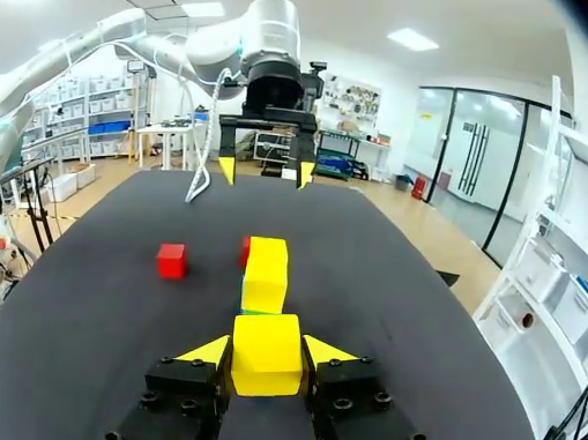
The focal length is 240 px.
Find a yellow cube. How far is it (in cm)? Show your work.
Location: (266, 273)
Edges: (245, 273), (287, 277)
Apparent size = √((287 − 245)² + (277 − 273)²) = 42 px
True size ≈ 3.0 cm
Depth = focal length × true size ÷ apparent size = 240 × 3.0 ÷ 42 = 17.1 cm
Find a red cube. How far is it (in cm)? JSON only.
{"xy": [171, 255], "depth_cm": 27.0}
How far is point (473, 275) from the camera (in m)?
1.98
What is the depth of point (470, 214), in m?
2.89
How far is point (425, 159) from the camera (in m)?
3.86
